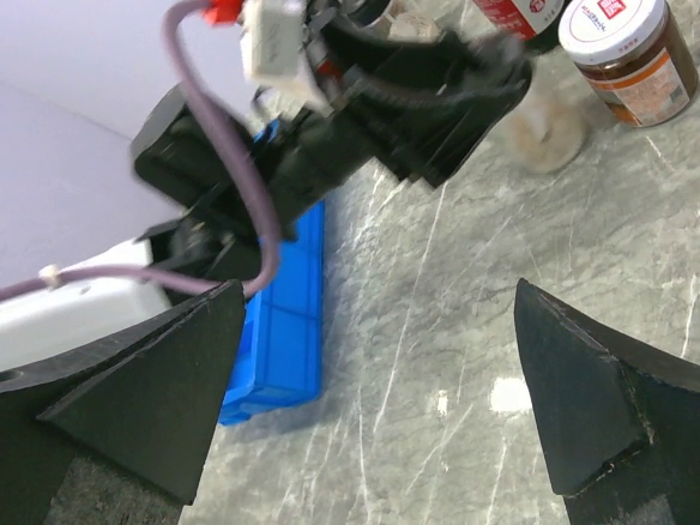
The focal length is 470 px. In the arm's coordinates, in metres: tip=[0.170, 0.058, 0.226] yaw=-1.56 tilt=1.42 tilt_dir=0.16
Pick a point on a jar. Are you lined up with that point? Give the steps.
Jar: pixel (619, 30)
Going straight down, the gripper lands at: (635, 389)
Error right in the image: about 0.067 m, ignoring height (the point only appears left of the landing spot because of the viewpoint)
Error up in the image: about 0.186 m
Image right, in the arm's axes = (cos(yaw), sin(yaw)) = (cos(-1.56), sin(-1.56)) = (0.011, -1.000)
Image up, in the arm's axes = (-sin(yaw), cos(yaw)) = (1.000, 0.011)
Move = error right * image right + error up * image up = 0.067 * (0.011, -1.000) + 0.186 * (1.000, 0.011) = (0.187, -0.065) m
Goal = tip + move = (0.170, 0.058) + (0.187, -0.065) = (0.357, -0.007) m
Distance to move = sqrt(0.187^2 + (-0.065)^2) = 0.198 m
Lined up (within 0.02 m)? 0.198 >= 0.02, so no
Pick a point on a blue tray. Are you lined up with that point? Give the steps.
Blue tray: pixel (278, 366)
Going straight down, the gripper lands at: (635, 389)
Error right in the image: about -0.299 m
Error up in the image: about 0.048 m
Image right, in the arm's axes = (cos(yaw), sin(yaw)) = (cos(-1.56), sin(-1.56)) = (0.011, -1.000)
Image up, in the arm's axes = (-sin(yaw), cos(yaw)) = (1.000, 0.011)
Move = error right * image right + error up * image up = -0.299 * (0.011, -1.000) + 0.048 * (1.000, 0.011) = (0.045, 0.300) m
Goal = tip + move = (0.170, 0.058) + (0.045, 0.300) = (0.215, 0.358) m
Distance to move = sqrt(0.045^2 + 0.300^2) = 0.303 m
Lined up (within 0.02 m)? 0.303 >= 0.02, so no
